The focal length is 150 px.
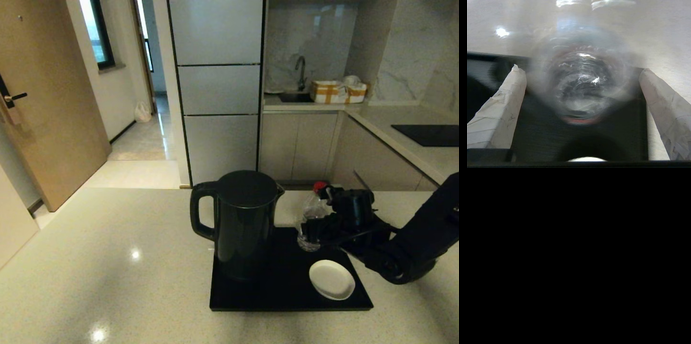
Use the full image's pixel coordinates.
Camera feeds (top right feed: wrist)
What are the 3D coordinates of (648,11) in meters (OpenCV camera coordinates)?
(0.116, -0.121, 0.259)

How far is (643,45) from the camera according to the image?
9.24 inches

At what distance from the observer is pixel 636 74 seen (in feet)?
0.721

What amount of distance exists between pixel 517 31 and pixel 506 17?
3.9 centimetres

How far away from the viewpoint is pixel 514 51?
0.233m

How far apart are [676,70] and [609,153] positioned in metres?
0.147

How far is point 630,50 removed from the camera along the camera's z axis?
0.232 m

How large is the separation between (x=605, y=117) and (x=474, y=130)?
0.155m

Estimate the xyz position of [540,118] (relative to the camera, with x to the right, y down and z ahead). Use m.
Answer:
(-0.051, 0.045, 0.194)

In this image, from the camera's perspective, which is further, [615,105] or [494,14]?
[494,14]

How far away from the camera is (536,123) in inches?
7.55

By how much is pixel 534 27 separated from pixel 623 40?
14.6 centimetres

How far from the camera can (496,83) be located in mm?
210

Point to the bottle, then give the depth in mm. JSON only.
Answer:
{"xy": [582, 86], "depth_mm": 191}

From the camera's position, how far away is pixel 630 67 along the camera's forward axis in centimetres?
22.3

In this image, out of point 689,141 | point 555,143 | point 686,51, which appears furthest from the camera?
point 686,51

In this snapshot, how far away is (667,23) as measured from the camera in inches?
9.80

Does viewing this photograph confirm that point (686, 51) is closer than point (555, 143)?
No
